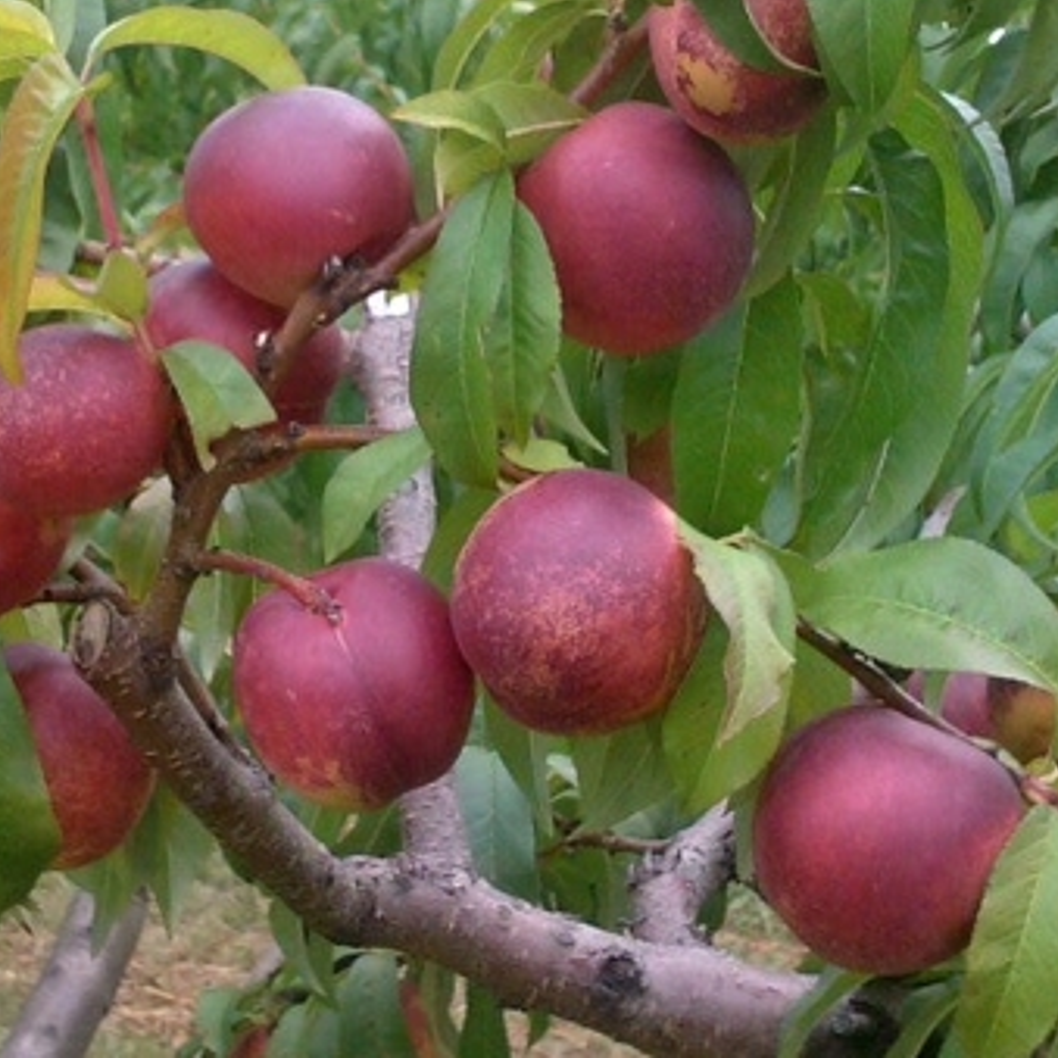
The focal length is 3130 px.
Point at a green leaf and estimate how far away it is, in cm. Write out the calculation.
Pixel: (900, 366)
Edge pixels: (850, 547), (940, 151)
Size in the image = √((940 - 850)² + (547 - 151)²) = 406 px
Real size ≈ 10.7 cm
Distance = focal length · real size / size in the image = 3130 · 10.7 / 406 = 82.5 cm
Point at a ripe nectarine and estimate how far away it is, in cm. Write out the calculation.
Pixel: (578, 603)
Edge pixels: (566, 469), (591, 731)
Size in the image = √((591 - 566)² + (731 - 469)²) = 263 px
Real size ≈ 6.2 cm
Distance = focal length · real size / size in the image = 3130 · 6.2 / 263 = 73.8 cm
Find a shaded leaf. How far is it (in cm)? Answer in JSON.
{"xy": [950, 613], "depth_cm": 75.2}
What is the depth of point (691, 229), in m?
0.752
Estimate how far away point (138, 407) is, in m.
0.768
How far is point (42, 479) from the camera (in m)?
0.763
